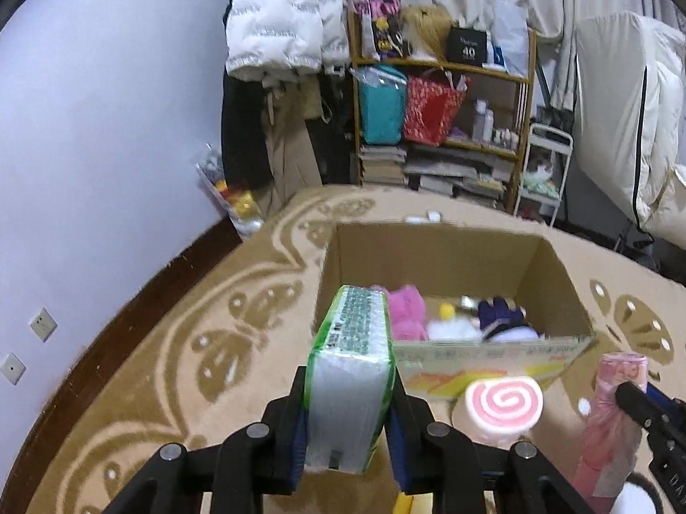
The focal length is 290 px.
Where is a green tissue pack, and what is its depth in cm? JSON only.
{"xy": [352, 365], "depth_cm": 8.4}
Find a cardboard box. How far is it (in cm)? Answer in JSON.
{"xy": [560, 279], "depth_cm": 24.6}
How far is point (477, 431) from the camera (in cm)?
21.4
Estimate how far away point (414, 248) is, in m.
0.311
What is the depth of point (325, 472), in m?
0.228
